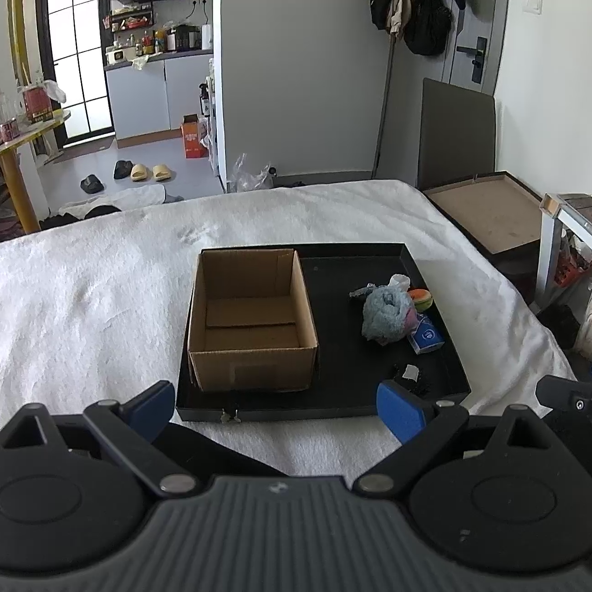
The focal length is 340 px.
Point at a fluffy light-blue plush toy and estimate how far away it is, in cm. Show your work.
Position in the image: (385, 309)
Edges: (379, 285), (396, 342)
Size in the image = √((396 - 379)² + (342 - 285)²) = 59 px
Physical size ≈ 9.0 cm
Depth = focal length × physical size / size in the image = 340 × 9.0 / 59 = 51.9 cm
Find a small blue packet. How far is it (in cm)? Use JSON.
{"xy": [426, 336], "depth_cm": 48.1}
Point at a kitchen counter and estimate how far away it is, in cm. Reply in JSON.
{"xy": [157, 100], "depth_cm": 218.8}
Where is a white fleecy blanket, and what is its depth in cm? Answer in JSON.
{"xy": [53, 309], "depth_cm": 55.0}
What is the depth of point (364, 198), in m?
0.826
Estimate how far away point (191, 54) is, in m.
2.007
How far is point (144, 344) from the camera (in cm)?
49.3
